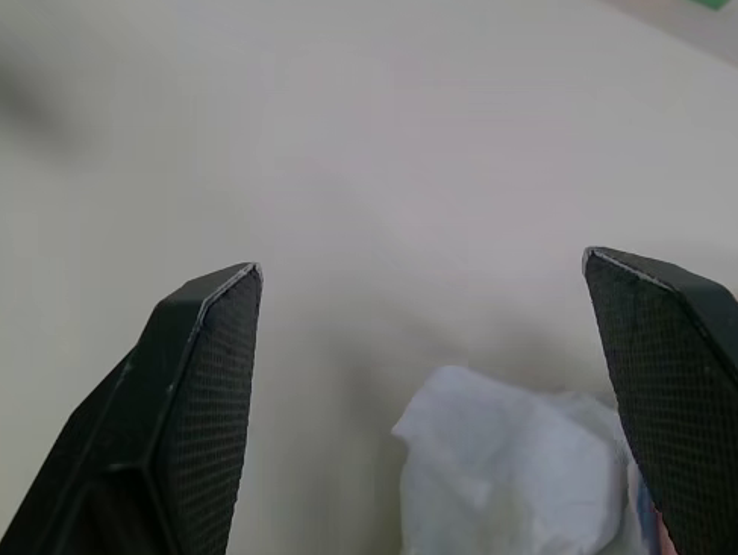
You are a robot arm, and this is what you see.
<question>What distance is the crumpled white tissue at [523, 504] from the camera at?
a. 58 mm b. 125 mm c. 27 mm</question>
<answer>b</answer>
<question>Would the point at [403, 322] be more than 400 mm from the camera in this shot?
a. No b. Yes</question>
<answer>a</answer>
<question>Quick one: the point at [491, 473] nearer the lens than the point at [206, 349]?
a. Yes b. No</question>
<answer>b</answer>
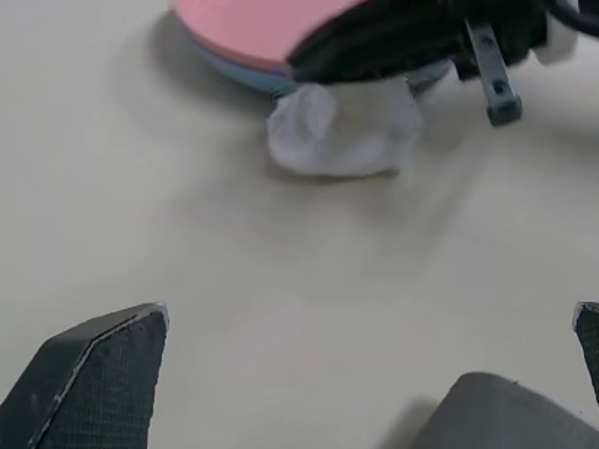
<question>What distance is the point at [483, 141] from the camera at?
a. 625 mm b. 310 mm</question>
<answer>b</answer>
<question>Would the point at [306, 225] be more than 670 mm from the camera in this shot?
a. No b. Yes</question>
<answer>a</answer>
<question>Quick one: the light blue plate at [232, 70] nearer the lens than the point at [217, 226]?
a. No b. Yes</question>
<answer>a</answer>
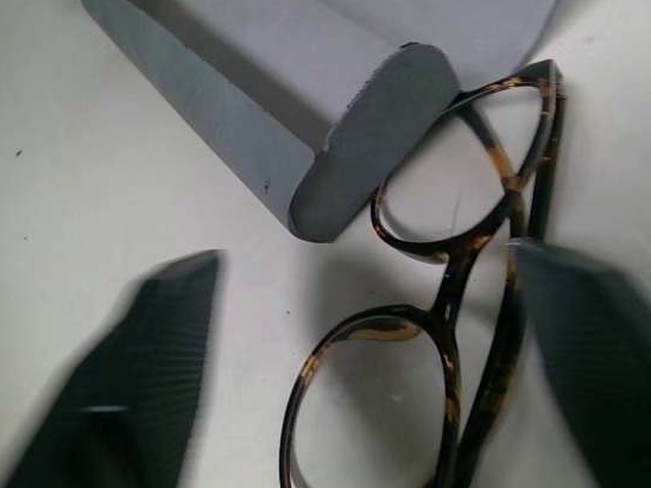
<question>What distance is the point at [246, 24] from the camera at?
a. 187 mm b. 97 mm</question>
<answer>a</answer>
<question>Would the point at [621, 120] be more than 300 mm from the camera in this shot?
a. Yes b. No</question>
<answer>b</answer>
